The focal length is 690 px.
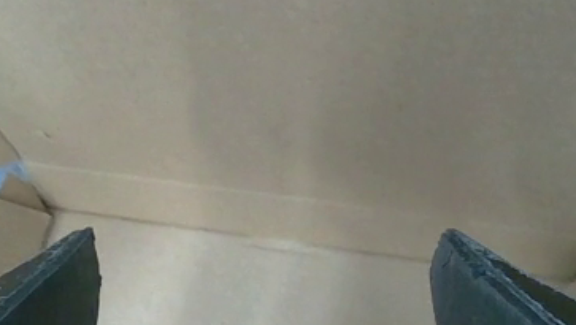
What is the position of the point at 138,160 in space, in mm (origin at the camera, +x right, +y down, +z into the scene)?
(-49, -1, 222)

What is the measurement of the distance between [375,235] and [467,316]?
104mm

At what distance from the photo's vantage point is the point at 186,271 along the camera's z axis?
0.832 ft

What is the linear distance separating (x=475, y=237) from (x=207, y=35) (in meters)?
0.106

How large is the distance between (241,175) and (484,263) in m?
0.106

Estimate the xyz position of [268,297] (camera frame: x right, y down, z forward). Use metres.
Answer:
(-0.007, 0.048, 0.243)

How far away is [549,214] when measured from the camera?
0.189m

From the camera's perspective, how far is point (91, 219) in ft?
0.889

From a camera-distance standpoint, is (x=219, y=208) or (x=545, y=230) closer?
(x=545, y=230)

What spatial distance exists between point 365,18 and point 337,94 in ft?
0.091

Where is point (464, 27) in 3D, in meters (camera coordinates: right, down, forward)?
(0.035, -0.027, 0.138)

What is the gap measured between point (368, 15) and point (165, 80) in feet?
0.203

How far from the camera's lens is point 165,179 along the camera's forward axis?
22.9 centimetres

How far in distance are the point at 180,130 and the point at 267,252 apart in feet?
0.227

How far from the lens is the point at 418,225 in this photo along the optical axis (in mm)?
214

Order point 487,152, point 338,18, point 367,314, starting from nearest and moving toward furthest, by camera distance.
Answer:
point 338,18 → point 487,152 → point 367,314

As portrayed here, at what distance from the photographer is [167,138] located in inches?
8.06

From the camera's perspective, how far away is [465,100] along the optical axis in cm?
15.6

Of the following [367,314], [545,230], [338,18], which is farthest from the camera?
[367,314]

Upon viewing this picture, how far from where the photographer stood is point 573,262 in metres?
0.209

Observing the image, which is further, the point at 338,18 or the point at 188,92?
the point at 188,92

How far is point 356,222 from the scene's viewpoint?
0.726 feet

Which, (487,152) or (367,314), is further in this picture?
(367,314)
